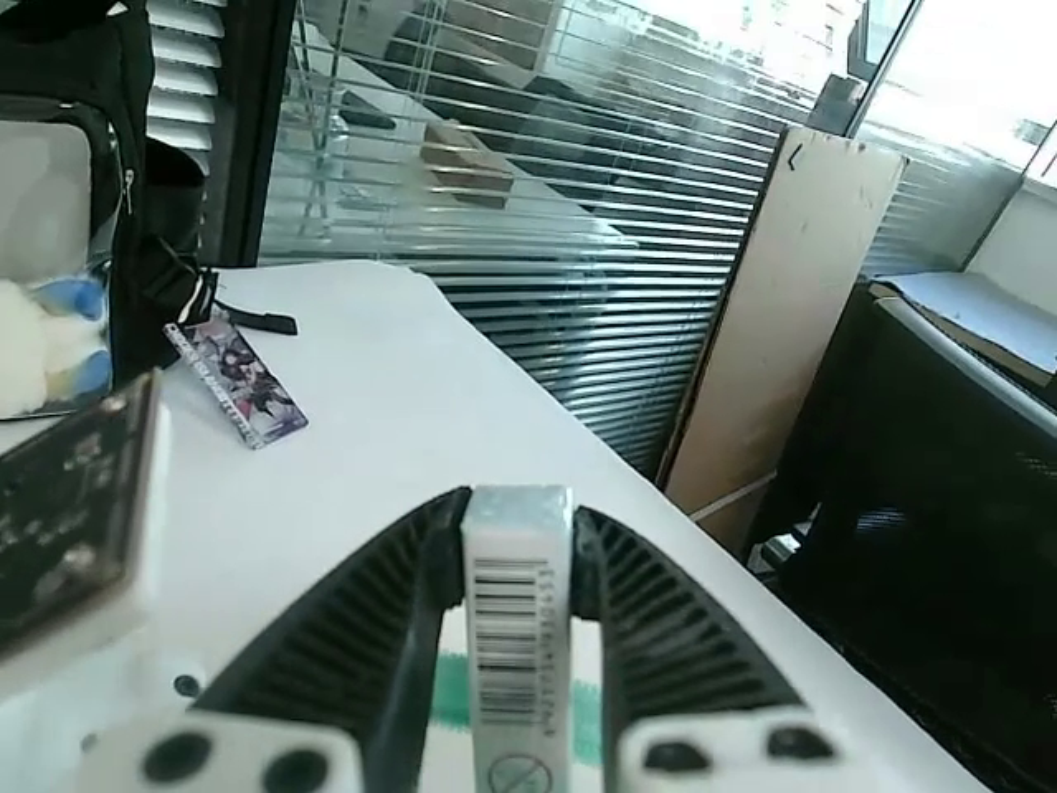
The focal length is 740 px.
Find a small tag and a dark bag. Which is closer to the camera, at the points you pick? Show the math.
Small tag: pixel (240, 385), depth ~ 49.2 cm
Dark bag: pixel (75, 149), depth ~ 38.0 cm
Comparison: 38.0 < 49.2
Answer: dark bag
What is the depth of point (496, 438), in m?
0.582
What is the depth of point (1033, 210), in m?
1.782
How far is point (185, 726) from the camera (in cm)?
7.8
